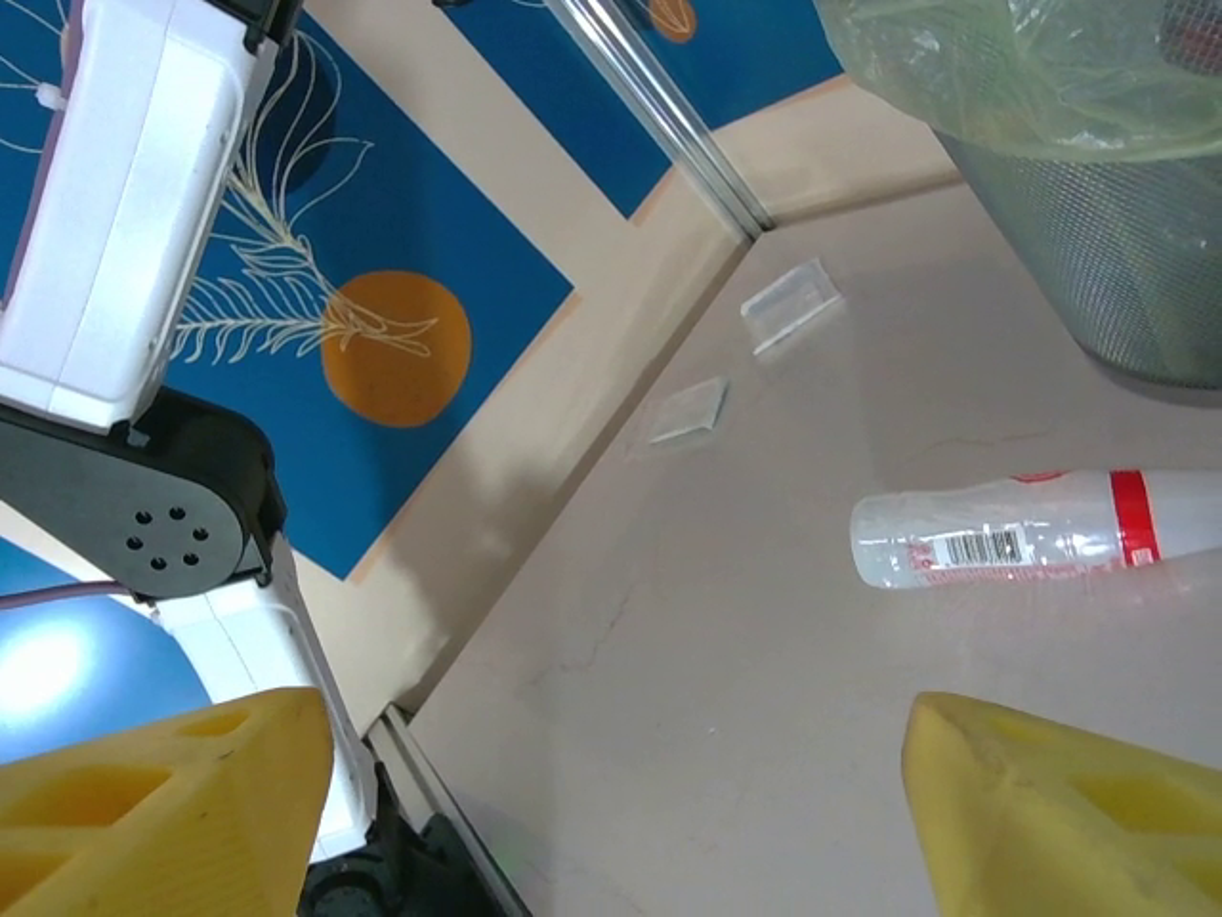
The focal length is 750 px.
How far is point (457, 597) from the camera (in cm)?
84.0
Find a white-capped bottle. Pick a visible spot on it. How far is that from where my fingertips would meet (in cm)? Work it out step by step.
Where the fingertips would meet: at (618, 727), depth ≈ 9.4 cm
White-capped bottle: at (1062, 524), depth ≈ 35.9 cm
Ahead = object depth - fingertip depth = 35.9 - 9.4 = 26.5 cm
Right of the fingertips ≈ 21.8 cm
Down from the fingertips ≈ -0.2 cm
Straight-line distance = sqrt(ahead^2 + right^2 + down^2) = sqrt(26.5^2 + 21.8^2 + (-0.2)^2) = 34.3 cm
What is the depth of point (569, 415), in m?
0.89
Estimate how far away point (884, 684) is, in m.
0.42
